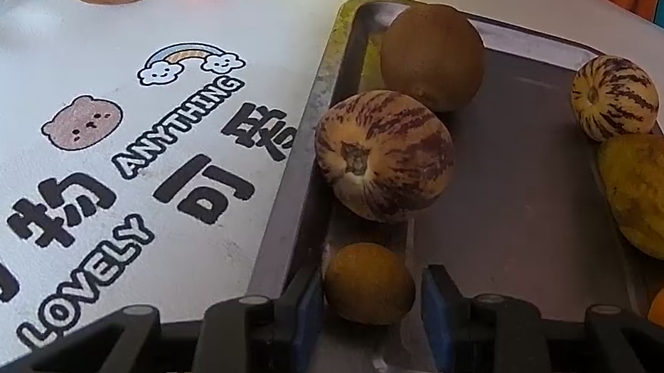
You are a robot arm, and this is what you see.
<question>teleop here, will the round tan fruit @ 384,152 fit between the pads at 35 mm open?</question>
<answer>No</answer>
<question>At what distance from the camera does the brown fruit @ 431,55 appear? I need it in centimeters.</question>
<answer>About 25.6 cm</answer>
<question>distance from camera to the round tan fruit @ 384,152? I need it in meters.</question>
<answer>About 0.188 m</answer>
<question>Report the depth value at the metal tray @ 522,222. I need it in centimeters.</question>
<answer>About 23.0 cm</answer>
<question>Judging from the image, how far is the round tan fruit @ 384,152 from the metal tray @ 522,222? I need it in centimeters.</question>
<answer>About 8.3 cm</answer>
